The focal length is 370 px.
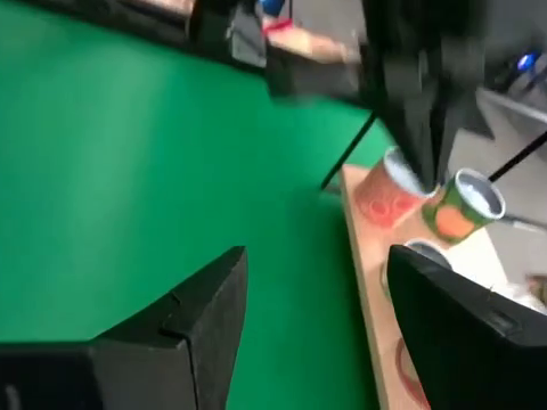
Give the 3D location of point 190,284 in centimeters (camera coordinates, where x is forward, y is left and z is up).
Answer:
(8.1, 1.8, -1.7)

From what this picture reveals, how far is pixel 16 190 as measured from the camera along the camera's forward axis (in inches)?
12.47

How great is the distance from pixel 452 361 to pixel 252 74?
20.65 inches

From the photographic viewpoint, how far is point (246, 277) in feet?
0.33

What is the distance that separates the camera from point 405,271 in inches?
3.64

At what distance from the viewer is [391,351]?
30.3cm

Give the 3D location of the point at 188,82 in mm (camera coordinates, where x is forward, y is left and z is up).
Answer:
(479, 108, 157)

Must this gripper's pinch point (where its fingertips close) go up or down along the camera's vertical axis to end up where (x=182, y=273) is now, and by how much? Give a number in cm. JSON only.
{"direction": "down", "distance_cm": 4.2}

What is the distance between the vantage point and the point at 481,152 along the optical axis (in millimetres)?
2512

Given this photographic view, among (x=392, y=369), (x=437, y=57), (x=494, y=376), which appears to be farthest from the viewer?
(x=392, y=369)

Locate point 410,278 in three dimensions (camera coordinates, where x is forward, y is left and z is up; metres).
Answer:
(0.089, -0.033, -0.018)

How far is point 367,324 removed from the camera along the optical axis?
1.051ft

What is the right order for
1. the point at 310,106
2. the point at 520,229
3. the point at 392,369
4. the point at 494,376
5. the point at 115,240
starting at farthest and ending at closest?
1. the point at 520,229
2. the point at 310,106
3. the point at 115,240
4. the point at 392,369
5. the point at 494,376

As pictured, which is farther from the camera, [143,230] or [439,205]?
[439,205]

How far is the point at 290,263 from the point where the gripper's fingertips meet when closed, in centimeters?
26.7

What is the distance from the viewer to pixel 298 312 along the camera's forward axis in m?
0.34

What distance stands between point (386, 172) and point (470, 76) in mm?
154

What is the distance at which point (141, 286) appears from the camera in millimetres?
308

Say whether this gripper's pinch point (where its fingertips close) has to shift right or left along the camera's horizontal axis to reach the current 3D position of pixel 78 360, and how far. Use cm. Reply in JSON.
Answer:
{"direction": "left", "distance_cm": 3.5}

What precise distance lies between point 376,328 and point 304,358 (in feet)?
0.22

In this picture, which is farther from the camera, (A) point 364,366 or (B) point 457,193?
(B) point 457,193

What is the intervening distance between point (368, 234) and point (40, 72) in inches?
15.08

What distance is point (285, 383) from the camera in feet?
0.99

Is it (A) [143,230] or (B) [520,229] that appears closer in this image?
(A) [143,230]

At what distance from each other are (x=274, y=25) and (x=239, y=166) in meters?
0.32

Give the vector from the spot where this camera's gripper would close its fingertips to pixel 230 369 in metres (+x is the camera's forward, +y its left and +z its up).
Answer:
(-0.021, 0.026, -0.020)

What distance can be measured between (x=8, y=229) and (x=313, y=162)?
1.061 feet
